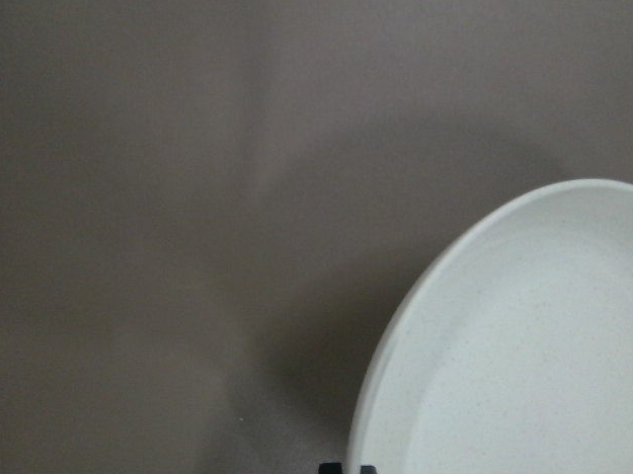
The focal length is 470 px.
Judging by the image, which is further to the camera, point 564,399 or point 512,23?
point 512,23

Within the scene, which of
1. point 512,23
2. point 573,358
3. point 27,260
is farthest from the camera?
point 512,23

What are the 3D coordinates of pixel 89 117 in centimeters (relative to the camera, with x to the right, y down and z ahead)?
(-8.6, -4.5, 17.9)

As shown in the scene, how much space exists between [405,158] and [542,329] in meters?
0.092

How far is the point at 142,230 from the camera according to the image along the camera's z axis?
186 millimetres

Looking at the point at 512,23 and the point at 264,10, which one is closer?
the point at 264,10

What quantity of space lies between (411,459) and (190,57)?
0.573 feet

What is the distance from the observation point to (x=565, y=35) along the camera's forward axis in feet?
0.742

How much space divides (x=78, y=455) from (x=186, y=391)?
4.8 cm

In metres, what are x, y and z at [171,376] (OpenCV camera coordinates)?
(-0.060, 0.057, 0.194)

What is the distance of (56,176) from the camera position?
0.582 feet

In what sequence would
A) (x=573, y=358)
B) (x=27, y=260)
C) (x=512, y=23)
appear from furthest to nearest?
1. (x=512, y=23)
2. (x=573, y=358)
3. (x=27, y=260)

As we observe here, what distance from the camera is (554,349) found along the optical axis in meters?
0.195

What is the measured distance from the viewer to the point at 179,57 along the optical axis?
185 mm

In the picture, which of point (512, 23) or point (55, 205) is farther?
point (512, 23)

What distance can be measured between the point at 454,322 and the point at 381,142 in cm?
8.3

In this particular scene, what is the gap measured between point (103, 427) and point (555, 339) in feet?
0.617

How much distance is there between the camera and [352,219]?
0.207 m

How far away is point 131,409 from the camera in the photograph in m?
0.191

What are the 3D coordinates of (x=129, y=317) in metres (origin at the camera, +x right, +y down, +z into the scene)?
(-0.075, 0.032, 0.188)

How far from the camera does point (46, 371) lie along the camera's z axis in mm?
182

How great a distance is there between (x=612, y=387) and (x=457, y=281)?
3.76 inches

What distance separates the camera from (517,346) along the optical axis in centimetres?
18.9
